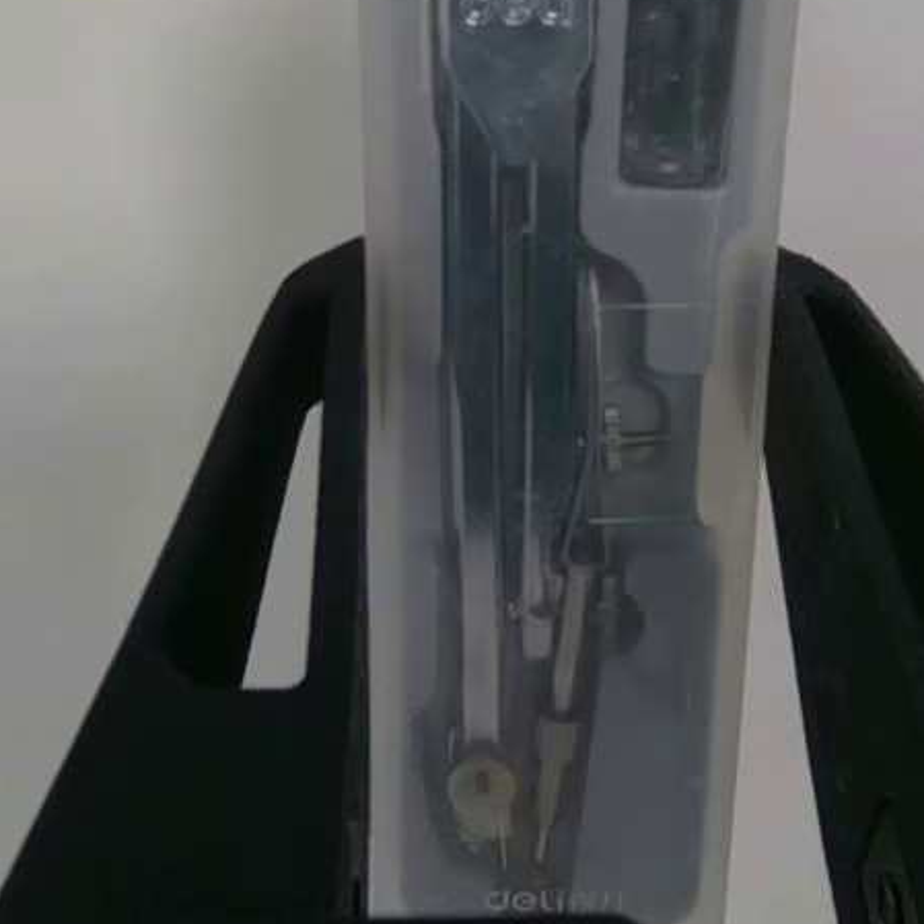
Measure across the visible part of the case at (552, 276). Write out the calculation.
Real size ≈ 4.1 cm
Edge pixels: (368, 261), (770, 295)
Apparent size = √((770 - 368)² + (295 - 261)²) = 403 px
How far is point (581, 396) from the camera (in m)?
0.137
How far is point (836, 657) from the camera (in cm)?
10.8
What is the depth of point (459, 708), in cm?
14.6
